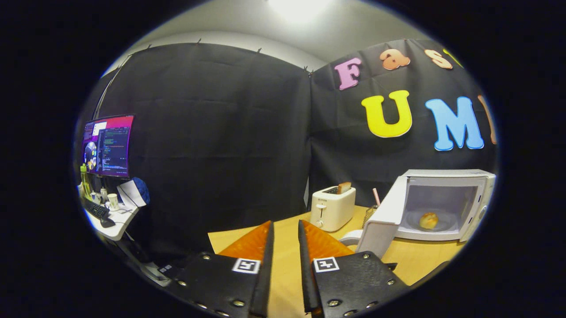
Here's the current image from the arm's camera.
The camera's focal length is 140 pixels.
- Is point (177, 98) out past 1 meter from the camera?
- no
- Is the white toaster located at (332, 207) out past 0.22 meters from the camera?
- yes
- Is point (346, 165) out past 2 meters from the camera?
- no
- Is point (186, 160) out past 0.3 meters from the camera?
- yes
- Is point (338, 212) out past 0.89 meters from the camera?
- no
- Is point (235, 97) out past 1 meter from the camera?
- no
